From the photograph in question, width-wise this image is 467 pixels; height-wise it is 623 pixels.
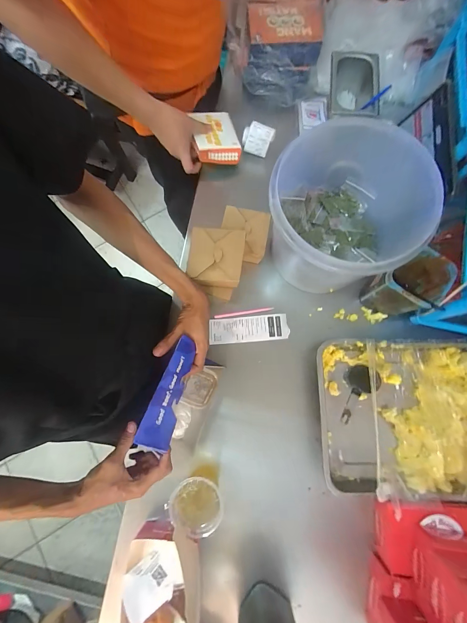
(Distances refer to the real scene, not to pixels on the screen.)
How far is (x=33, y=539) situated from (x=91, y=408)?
1418 mm

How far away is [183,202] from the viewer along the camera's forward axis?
100.2cm

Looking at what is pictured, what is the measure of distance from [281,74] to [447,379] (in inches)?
31.35

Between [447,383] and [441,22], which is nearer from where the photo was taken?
[447,383]

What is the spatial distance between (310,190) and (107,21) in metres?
0.48

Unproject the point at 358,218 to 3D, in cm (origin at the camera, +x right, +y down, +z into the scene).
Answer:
(26.8, -20.0, 57.7)

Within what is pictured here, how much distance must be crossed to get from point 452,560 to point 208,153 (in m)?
0.86

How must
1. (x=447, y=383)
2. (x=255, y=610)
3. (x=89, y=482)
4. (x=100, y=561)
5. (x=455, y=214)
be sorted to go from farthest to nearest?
(x=100, y=561) → (x=455, y=214) → (x=447, y=383) → (x=255, y=610) → (x=89, y=482)

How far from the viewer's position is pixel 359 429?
0.56 meters

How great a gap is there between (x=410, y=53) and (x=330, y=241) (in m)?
0.53

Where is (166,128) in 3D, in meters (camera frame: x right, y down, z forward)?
(-0.147, -0.399, 0.589)

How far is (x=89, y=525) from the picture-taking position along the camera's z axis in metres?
1.28

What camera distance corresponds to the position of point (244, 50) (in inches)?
25.12

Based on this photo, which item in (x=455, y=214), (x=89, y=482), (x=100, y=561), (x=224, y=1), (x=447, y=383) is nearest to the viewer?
(x=89, y=482)

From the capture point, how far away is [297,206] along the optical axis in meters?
0.54

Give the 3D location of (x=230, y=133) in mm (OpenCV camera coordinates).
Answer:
(-7, -421, 639)

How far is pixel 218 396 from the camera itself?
23.16 inches

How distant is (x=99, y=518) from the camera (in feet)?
4.23

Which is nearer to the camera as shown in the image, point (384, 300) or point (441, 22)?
point (384, 300)

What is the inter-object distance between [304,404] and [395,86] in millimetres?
784

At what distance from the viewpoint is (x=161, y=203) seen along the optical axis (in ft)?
5.45

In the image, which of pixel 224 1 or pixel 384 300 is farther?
pixel 224 1

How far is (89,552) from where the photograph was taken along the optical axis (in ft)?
4.04
